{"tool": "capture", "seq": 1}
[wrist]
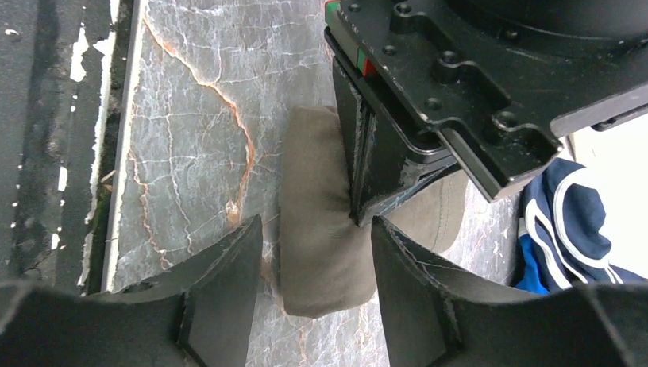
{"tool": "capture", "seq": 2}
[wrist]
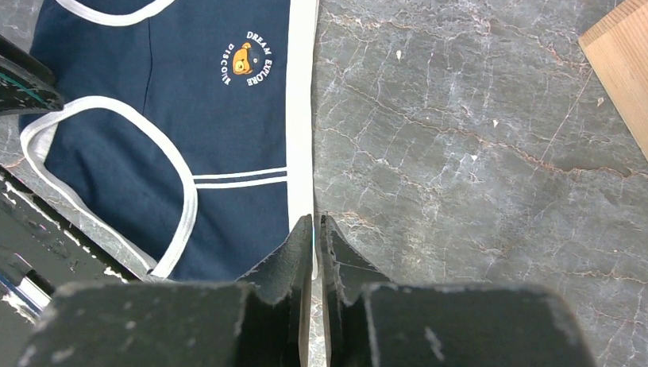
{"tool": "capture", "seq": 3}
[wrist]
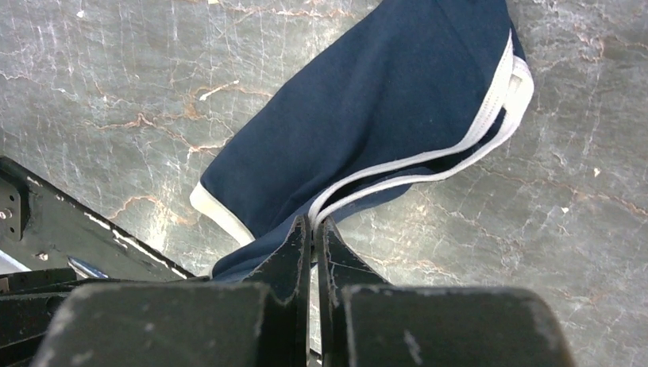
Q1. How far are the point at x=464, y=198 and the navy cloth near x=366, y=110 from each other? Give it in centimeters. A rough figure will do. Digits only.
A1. 8

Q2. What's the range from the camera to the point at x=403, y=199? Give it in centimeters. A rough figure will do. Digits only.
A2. 21

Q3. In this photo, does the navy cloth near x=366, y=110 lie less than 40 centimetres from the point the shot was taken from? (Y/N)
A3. Y

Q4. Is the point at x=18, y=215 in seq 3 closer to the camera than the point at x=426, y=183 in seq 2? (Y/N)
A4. N

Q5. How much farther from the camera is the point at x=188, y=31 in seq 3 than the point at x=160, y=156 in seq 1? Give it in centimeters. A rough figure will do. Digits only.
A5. 9

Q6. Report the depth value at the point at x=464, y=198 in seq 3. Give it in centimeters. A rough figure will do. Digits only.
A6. 20

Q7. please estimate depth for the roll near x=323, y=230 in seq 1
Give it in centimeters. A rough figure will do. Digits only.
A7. 16

